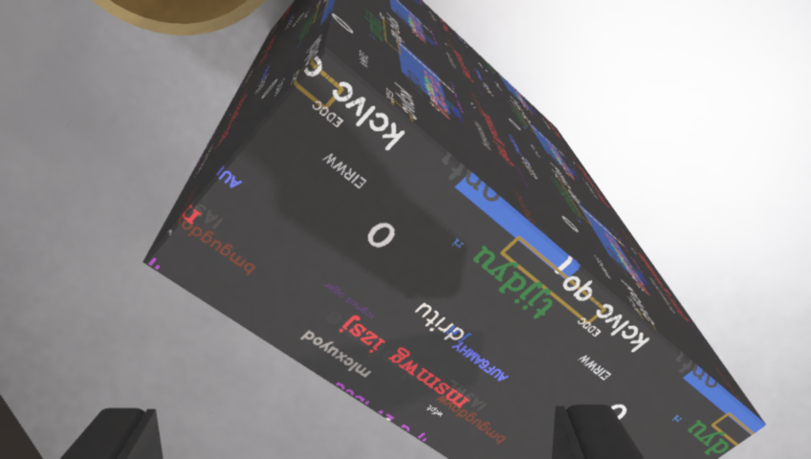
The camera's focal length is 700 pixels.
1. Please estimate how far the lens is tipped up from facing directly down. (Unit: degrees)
28
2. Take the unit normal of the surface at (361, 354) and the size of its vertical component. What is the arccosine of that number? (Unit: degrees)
0
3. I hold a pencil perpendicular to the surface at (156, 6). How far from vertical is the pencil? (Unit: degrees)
90
